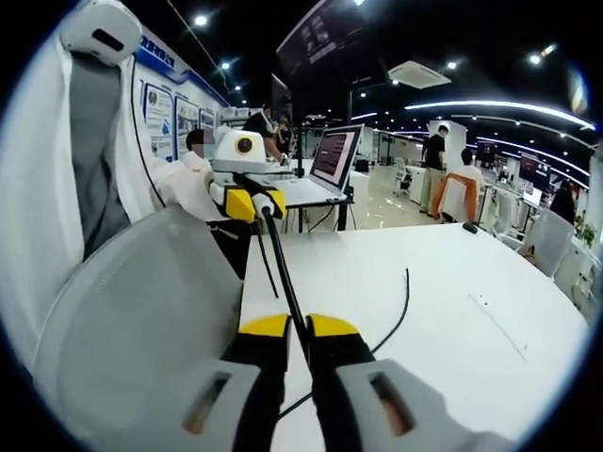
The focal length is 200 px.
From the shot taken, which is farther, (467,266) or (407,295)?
(467,266)

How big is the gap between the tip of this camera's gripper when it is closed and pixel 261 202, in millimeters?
119

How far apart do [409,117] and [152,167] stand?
616.2 cm

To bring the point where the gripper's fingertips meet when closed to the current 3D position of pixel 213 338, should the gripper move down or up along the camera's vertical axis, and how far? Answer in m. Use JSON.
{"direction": "down", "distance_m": 0.139}

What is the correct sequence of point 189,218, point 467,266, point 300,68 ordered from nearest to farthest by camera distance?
1. point 189,218
2. point 467,266
3. point 300,68

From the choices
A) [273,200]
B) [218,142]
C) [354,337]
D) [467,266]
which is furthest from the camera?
[467,266]

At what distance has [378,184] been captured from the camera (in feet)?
15.62

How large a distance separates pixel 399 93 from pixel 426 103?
726 mm

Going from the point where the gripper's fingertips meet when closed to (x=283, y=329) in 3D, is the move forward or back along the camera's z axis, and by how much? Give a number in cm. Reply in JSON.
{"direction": "back", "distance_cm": 3.6}

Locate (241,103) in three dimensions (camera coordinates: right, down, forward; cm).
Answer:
(-150.6, -312.0, 413.5)

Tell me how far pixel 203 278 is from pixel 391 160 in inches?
218.68

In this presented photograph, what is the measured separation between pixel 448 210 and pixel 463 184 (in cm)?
43.2

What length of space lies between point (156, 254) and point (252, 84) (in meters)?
4.80

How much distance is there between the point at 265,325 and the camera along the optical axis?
91mm

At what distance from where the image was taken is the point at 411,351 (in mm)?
270

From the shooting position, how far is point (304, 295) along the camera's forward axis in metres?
0.43

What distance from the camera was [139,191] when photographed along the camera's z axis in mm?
248

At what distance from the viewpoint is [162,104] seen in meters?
1.58

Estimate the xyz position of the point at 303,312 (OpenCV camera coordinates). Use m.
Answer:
(0.005, 0.175, 0.383)

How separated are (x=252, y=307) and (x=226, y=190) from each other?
0.28m

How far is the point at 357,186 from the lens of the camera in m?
2.09

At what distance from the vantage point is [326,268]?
20.71 inches

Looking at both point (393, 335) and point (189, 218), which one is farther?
point (189, 218)

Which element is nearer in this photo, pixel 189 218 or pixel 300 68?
pixel 189 218

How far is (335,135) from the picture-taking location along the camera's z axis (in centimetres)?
70.7

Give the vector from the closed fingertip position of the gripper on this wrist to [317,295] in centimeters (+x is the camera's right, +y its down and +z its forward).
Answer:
(3.3, 9.3, 30.7)

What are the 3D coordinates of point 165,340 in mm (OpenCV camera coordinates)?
(-197, 164, 202)
